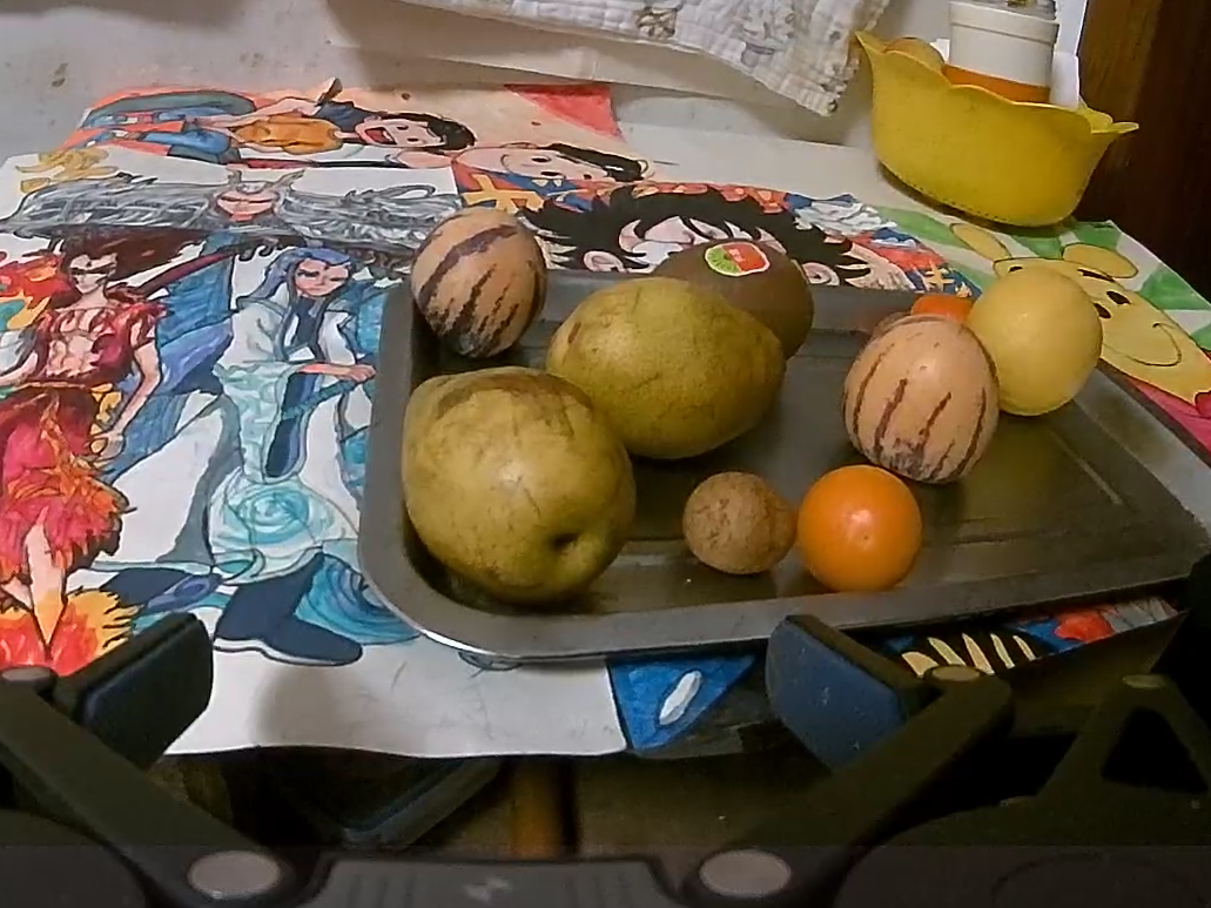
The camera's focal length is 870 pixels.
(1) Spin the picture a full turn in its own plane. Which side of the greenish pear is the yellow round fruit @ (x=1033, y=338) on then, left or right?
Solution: right
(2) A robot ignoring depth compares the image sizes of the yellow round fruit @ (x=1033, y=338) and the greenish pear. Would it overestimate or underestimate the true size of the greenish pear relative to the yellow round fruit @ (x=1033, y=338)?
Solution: overestimate
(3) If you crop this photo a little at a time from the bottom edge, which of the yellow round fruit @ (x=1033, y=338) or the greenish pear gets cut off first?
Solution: the greenish pear
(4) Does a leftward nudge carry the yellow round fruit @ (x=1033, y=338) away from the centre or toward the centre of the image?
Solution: toward the centre
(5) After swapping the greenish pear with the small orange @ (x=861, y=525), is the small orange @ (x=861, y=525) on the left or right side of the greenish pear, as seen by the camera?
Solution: left
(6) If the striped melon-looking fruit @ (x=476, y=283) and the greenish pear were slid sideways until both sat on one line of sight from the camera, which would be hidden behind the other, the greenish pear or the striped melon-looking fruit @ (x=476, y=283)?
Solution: the striped melon-looking fruit
